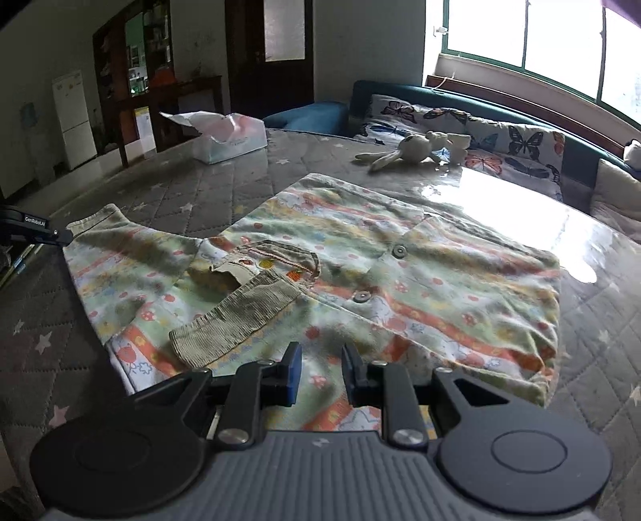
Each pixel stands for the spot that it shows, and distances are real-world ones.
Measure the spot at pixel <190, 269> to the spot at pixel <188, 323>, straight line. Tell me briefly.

2.4 inches or so.

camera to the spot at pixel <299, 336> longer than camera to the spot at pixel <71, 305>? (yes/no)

No.

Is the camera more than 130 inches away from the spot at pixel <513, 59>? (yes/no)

No.

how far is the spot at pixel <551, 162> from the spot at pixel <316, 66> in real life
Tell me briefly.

About 66.1 inches, straight-line.

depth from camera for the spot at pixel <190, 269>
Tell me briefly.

Its depth is about 9.6 inches.

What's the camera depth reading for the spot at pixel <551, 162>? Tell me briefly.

46.0 inches from the camera.

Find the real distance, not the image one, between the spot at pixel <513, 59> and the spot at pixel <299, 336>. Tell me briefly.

About 107.4 inches apart.

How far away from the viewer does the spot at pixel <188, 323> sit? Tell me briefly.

Depth: 7.9 inches.

